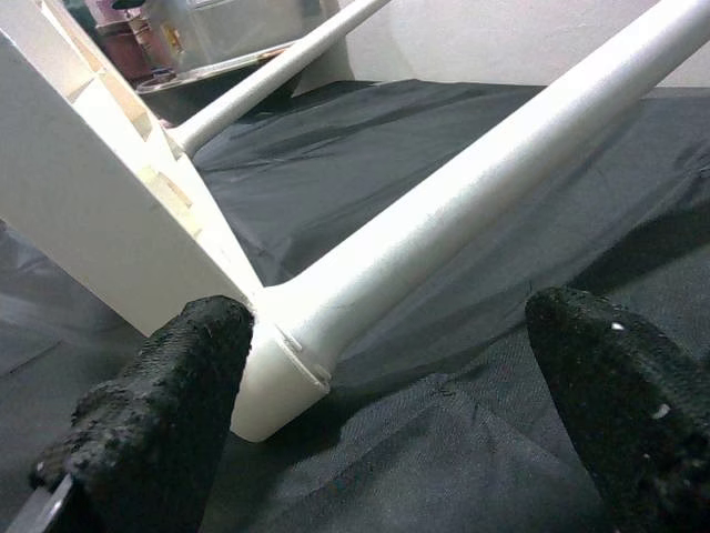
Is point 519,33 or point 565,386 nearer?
point 565,386

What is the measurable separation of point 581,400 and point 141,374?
7.4 cm

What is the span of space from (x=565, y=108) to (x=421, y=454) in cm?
14.3

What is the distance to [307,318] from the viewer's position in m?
0.16

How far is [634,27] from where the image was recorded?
19.2 centimetres

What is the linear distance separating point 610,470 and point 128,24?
4.237ft

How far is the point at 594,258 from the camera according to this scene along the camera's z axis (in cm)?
25.8

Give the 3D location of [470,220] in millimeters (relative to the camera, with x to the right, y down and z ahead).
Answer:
(44, -17, 166)

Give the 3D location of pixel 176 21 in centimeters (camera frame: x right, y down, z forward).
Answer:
(-32.4, -45.8, 85.1)

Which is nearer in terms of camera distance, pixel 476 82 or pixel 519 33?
pixel 519 33

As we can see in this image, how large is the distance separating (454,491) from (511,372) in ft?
0.19

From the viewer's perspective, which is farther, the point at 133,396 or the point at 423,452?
the point at 423,452

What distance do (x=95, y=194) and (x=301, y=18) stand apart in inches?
35.05

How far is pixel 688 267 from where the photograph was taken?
23.3cm

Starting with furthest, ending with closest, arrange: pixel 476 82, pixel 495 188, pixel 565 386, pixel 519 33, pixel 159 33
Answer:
pixel 159 33 → pixel 476 82 → pixel 519 33 → pixel 495 188 → pixel 565 386

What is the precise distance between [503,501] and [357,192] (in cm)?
33.4

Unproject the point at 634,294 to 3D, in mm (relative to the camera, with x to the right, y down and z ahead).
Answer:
(140, 14, 223)

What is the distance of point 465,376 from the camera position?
19.7 cm

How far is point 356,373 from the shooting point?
217 mm

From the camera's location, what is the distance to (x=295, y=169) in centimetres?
56.0

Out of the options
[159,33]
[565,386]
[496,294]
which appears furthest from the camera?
[159,33]

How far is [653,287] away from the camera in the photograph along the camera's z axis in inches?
8.86

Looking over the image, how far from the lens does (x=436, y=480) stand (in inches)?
6.35
